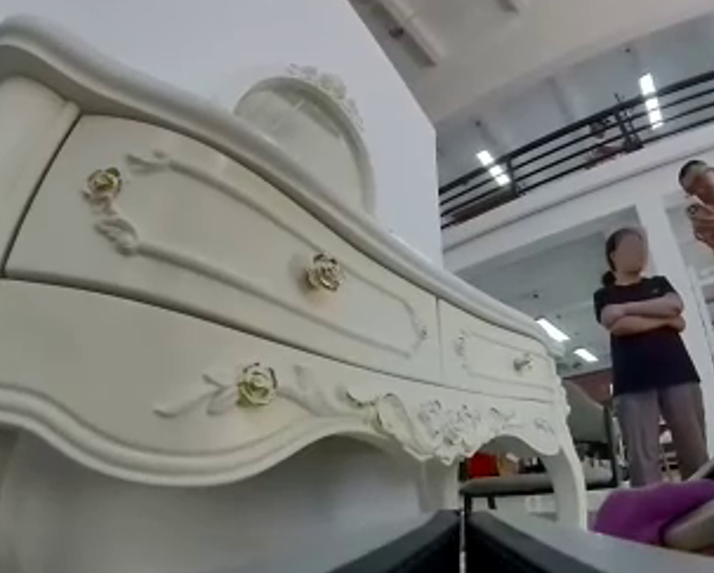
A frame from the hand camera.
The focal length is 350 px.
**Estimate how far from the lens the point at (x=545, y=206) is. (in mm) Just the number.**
2927

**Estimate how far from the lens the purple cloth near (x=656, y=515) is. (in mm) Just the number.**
173

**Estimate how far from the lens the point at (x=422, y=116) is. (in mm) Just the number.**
1663

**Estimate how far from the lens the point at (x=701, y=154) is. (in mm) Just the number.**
1885

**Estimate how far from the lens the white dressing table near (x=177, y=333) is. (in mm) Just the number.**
207

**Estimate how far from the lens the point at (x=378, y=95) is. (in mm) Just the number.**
1381

